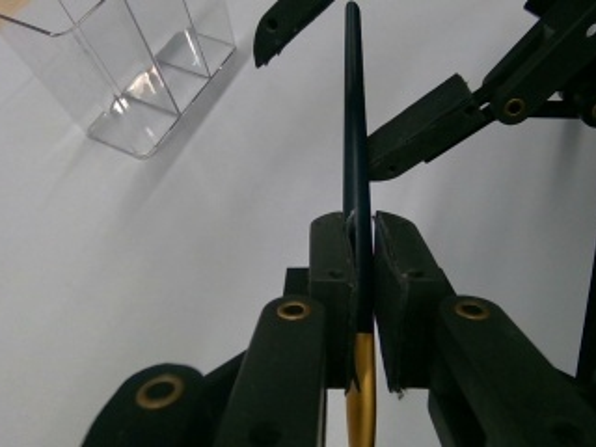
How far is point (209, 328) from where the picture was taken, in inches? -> I'd estimate 9.0 inches.
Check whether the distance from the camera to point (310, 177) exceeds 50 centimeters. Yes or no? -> No.
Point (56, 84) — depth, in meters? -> About 0.250 meters.
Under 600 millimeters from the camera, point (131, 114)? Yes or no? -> Yes.
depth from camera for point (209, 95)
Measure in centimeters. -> Estimated at 31.1 centimeters.
